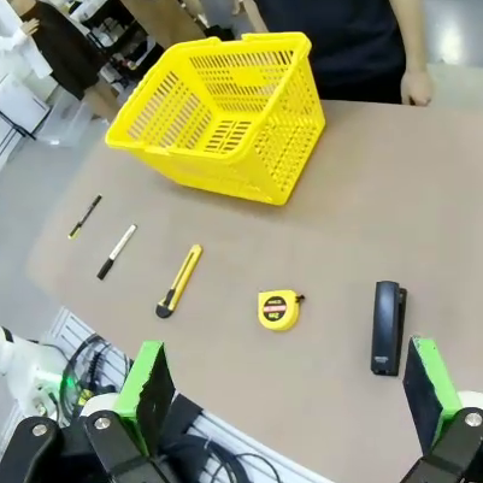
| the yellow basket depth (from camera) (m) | 0.923 |
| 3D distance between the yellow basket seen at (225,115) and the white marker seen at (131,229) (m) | 0.316 |
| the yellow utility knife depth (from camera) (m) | 0.727 |
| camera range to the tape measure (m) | 0.624 |
